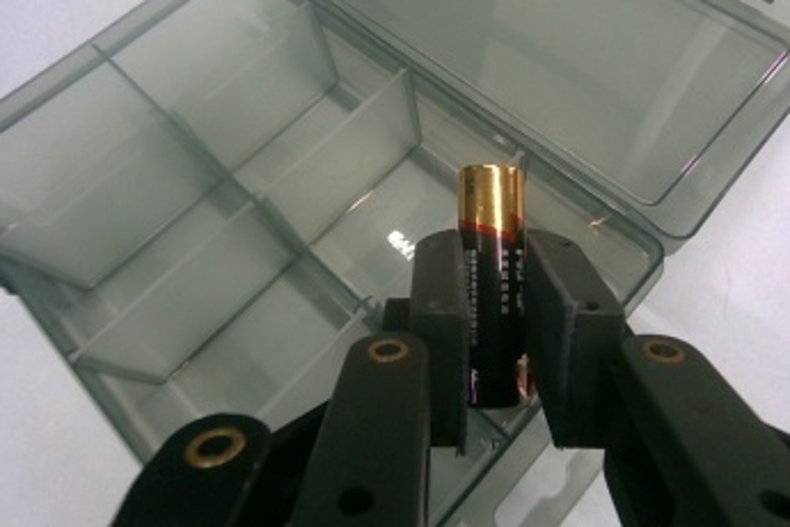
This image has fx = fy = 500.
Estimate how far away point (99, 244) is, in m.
0.171
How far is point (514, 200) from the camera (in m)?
0.093
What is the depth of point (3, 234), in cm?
14.5
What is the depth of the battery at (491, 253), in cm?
9.2
